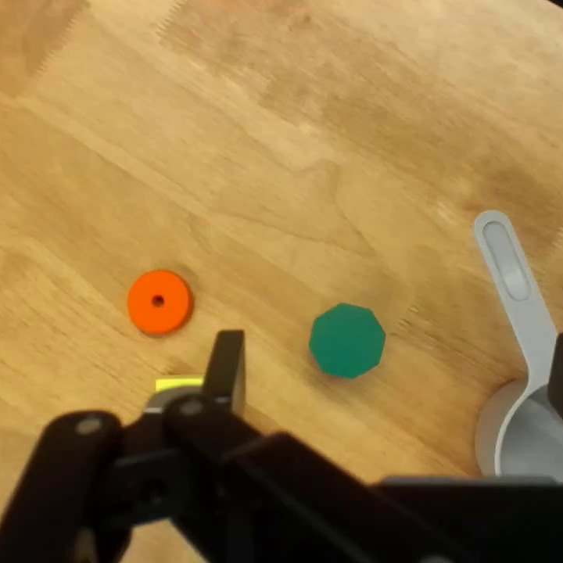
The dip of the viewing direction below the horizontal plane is 84°.
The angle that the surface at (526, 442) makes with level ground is 0°.
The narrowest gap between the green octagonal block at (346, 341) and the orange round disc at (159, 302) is 0.072 metres.
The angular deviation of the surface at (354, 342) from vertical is 83°.
